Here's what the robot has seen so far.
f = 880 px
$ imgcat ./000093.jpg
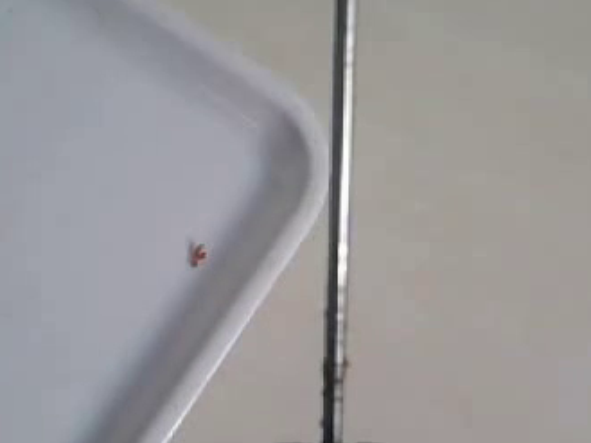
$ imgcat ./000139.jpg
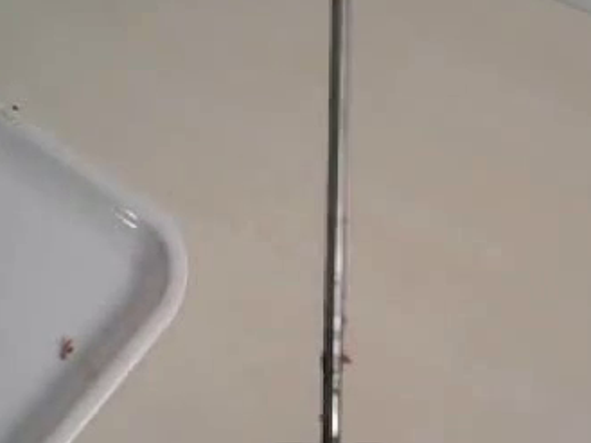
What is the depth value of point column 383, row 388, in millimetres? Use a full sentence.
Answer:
Measured from the camera, point column 383, row 388 is 288 millimeters away.
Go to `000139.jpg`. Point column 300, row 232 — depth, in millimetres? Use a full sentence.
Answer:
The estimated depth of point column 300, row 232 from the camera is 313 millimeters.
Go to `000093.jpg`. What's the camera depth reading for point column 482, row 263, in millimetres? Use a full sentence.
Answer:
From where the picture was taken, point column 482, row 263 is about 259 millimeters away.
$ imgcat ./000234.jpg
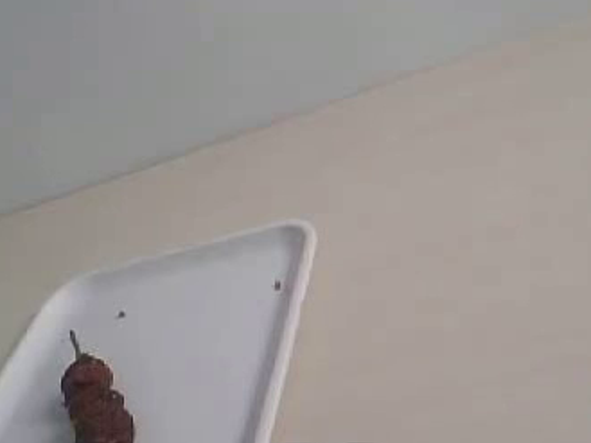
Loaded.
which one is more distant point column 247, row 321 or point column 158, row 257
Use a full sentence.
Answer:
Of point column 247, row 321 and point column 158, row 257, the more distant from the viewpoint is point column 158, row 257.
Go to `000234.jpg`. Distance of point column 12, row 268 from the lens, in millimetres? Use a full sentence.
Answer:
In camera coordinates, point column 12, row 268 has a depth of 659 millimeters.
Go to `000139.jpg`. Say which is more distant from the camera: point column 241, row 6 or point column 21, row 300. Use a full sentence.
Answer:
Depth comparison of point column 241, row 6 and point column 21, row 300: the farther is point column 241, row 6.
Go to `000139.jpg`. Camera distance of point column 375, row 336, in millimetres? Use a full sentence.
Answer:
Point column 375, row 336 lies at roughly 296 millimeters from the camera.
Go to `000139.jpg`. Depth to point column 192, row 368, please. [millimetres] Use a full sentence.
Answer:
In camera coordinates, point column 192, row 368 has a depth of 288 millimeters.
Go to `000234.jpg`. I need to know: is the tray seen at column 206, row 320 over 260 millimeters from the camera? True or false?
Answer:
True.
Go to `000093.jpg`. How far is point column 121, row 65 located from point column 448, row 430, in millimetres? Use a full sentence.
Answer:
As the crow flies, point column 121, row 65 to point column 448, row 430 is 142 millimeters.
